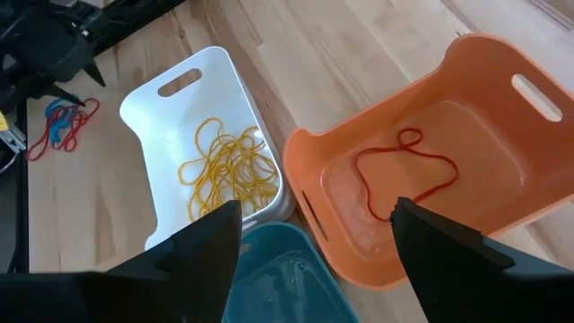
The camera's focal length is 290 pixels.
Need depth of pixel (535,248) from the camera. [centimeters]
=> Pixel (535,248) appears at a camera distance of 24.6 cm.
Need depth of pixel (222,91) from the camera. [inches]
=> The depth of pixel (222,91) is 14.0 in.
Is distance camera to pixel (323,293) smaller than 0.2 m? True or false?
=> false
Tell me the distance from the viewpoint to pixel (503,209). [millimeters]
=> The depth of pixel (503,209) is 253 mm.
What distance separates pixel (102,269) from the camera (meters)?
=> From where the picture was taken, pixel (102,269) is about 0.354 m away.
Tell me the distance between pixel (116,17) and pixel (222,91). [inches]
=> The distance separating pixel (116,17) and pixel (222,91) is roughly 11.0 in.
